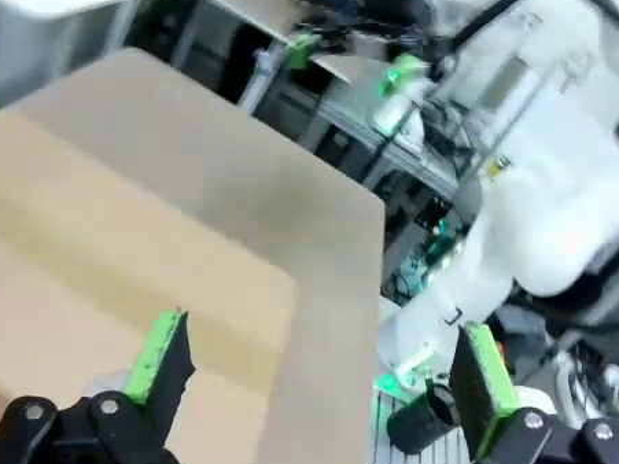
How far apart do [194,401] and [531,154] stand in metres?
1.812

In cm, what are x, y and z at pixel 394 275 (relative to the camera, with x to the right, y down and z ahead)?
(36.3, 18.5, 209.9)

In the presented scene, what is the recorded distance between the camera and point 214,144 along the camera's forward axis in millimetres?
795

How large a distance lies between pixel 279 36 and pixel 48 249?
4.497 feet

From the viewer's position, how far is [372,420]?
0.757m

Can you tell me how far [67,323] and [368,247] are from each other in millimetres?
568

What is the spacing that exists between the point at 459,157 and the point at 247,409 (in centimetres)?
178.4

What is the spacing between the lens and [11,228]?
34.0 cm

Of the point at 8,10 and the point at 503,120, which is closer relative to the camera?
the point at 8,10

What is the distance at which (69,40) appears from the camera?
106.6 cm

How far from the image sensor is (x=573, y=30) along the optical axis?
2489 millimetres

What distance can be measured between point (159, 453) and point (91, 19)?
183.5 cm

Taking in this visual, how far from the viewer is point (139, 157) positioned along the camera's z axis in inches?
26.16

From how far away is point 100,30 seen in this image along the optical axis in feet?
5.281

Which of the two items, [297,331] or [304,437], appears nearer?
[304,437]

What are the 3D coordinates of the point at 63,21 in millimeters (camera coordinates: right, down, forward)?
(-595, -507, 1029)

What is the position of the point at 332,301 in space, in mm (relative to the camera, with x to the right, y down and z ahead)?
(32, 94, 669)

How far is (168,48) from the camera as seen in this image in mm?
2698

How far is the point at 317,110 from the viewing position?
67.28 inches

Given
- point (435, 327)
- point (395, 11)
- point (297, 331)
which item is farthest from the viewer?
point (435, 327)

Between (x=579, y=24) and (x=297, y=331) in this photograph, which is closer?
(x=297, y=331)

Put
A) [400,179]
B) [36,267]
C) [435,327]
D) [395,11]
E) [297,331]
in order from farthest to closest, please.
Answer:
[400,179] > [435,327] > [297,331] > [395,11] > [36,267]

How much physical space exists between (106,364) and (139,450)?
0.836 ft
